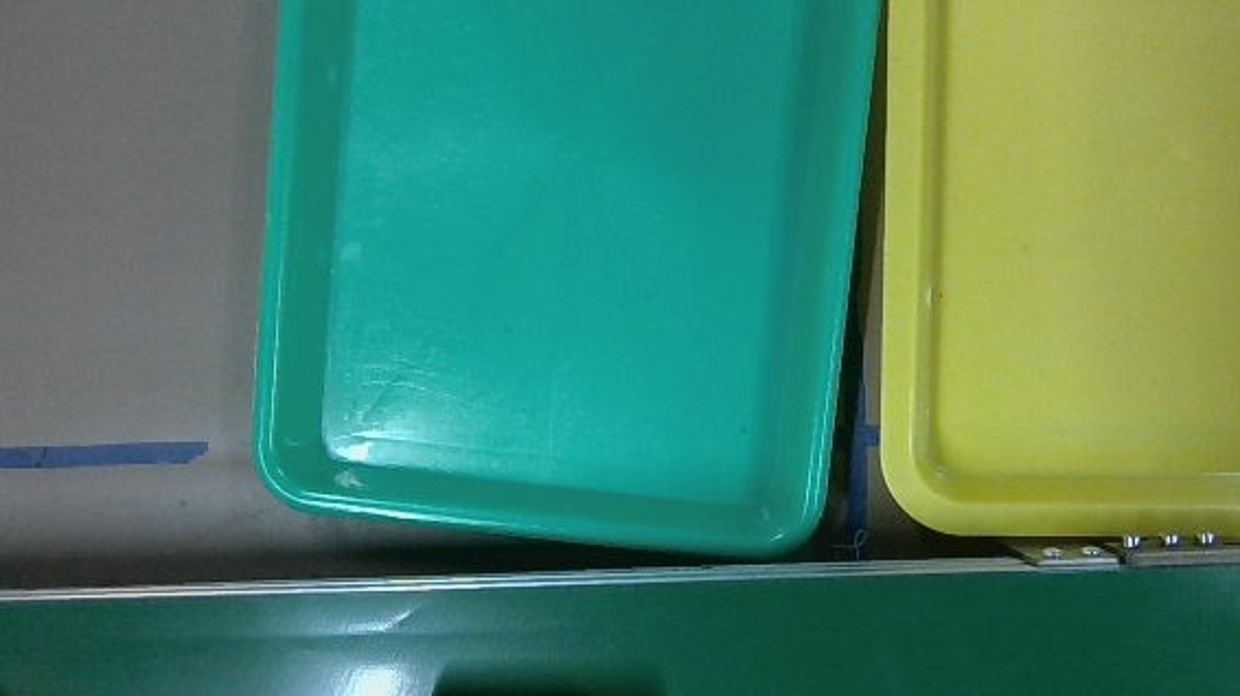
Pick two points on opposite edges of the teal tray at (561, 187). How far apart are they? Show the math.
Physical size ≈ 25.1 cm
Edge pixels: (267, 212), (850, 254)
Size in the image = √((850 - 267)² + (254 - 212)²) = 585 px
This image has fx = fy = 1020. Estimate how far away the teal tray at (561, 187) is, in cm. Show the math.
Depth = focal length × physical size / size in the image = 1020 × 25.1 / 585 = 43.8 cm
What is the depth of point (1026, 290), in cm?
45.0
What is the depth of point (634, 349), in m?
0.460
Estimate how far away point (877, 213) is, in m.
0.443
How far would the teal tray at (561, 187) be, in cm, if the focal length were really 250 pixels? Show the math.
Depth = focal length × physical size / size in the image = 250 × 25.1 / 585 = 10.7 cm
